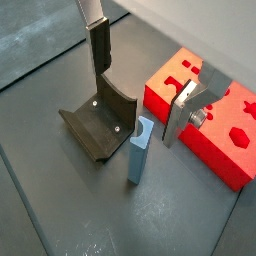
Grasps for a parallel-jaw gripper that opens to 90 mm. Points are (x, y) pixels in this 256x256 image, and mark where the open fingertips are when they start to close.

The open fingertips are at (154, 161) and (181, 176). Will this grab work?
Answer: No

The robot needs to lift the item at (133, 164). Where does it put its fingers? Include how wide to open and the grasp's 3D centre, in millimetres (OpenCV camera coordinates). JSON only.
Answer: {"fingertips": [[116, 149], [162, 143]], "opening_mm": 73, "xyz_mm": [23, 22, 245]}

